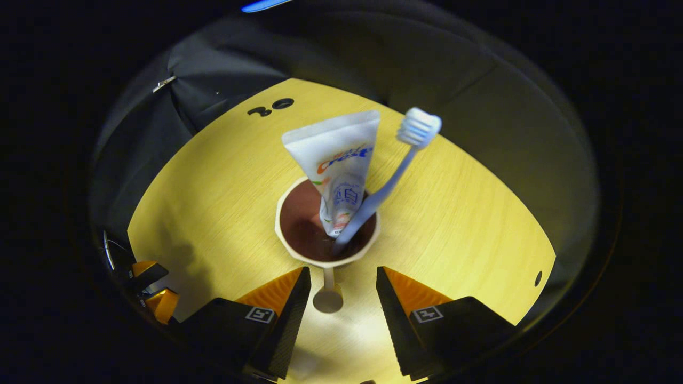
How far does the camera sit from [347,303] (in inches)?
7.01

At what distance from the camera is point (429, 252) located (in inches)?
8.12

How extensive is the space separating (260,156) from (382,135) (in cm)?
23.1

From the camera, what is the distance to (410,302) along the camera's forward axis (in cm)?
7.8

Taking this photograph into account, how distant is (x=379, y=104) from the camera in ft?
1.085

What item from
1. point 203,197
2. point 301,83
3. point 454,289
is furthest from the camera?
point 301,83

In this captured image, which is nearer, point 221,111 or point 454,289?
point 454,289

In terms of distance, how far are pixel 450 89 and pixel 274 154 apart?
32.3 cm

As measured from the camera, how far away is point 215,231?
21.7cm

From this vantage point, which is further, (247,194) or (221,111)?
(221,111)

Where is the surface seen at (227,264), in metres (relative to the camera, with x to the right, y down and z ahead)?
(-0.172, 0.115, 0.195)

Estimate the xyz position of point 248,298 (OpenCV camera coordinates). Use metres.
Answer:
(-0.059, 0.073, 0.078)

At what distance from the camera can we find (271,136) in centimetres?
30.5

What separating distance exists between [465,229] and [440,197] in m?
0.074

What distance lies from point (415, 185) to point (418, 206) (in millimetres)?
38

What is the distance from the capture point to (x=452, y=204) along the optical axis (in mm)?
237

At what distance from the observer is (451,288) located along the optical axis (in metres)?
0.180
